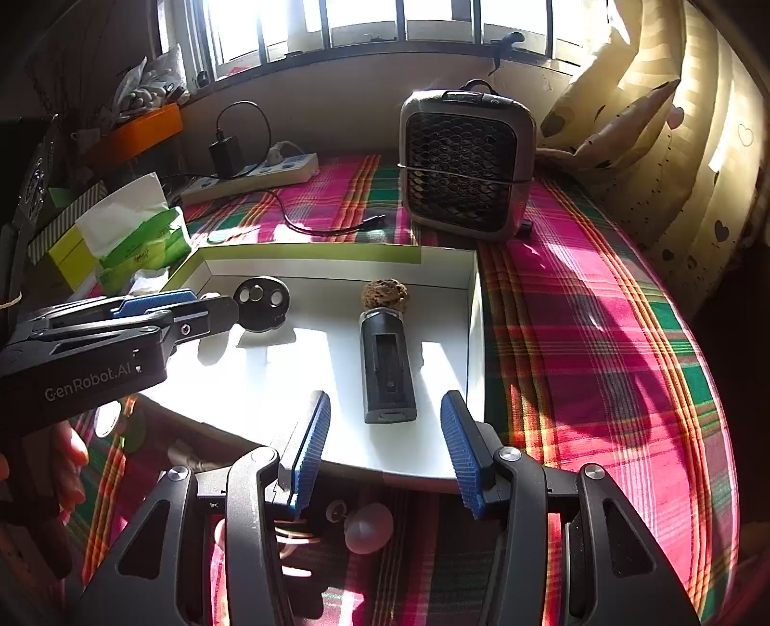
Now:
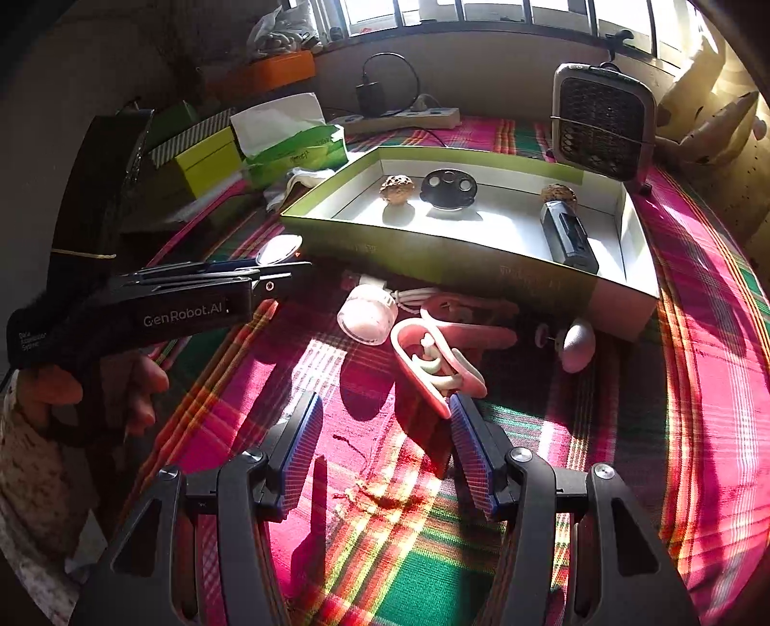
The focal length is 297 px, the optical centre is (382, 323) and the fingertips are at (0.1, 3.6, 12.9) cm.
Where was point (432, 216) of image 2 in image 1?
[242, 345]
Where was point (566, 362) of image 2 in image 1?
[353, 549]
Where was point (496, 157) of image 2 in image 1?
[322, 246]
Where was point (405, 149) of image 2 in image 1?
[226, 245]
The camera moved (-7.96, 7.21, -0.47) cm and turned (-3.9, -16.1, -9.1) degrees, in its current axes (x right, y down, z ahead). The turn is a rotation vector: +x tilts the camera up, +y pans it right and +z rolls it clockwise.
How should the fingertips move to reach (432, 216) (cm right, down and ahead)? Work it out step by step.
In image 1: (242, 345)
Lens distortion: too large to triangulate
Depth ≈ 22.1 cm
Right of the camera ≈ 3.9 cm
Down from the camera ≈ -8.4 cm
Offset = (right, down, depth) - fingertips = (3.9, -8.4, 22.1) - (0.1, 3.6, 12.9) = (3.8, -12.0, 9.2) cm
Between the fingers? no
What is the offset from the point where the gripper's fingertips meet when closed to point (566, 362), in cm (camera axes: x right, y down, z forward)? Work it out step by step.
In image 1: (353, 549)
Lens distortion: too large to triangulate
Depth ≈ 11.4 cm
Right of the camera ≈ 8.2 cm
Down from the camera ≈ 1.7 cm
Offset = (right, down, depth) - fingertips = (8.2, 1.7, 11.4) - (0.1, 3.6, 12.9) = (8.1, -1.9, -1.5) cm
Between the fingers? no
